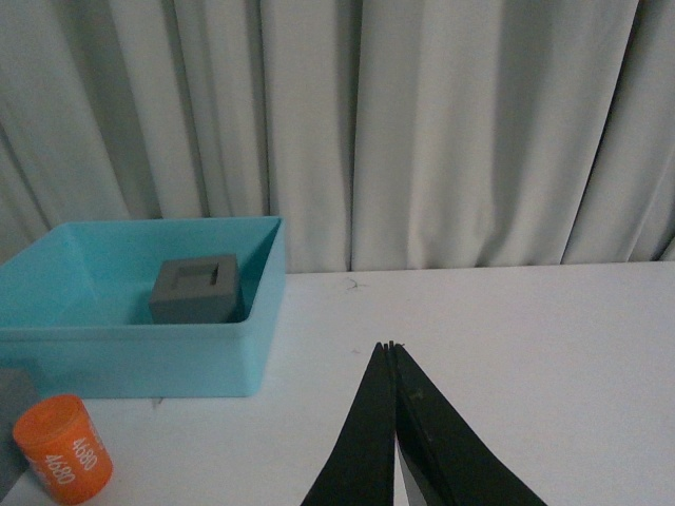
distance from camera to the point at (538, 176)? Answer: 571mm
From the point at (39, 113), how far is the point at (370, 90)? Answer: 401mm
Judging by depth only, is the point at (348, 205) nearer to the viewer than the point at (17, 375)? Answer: No
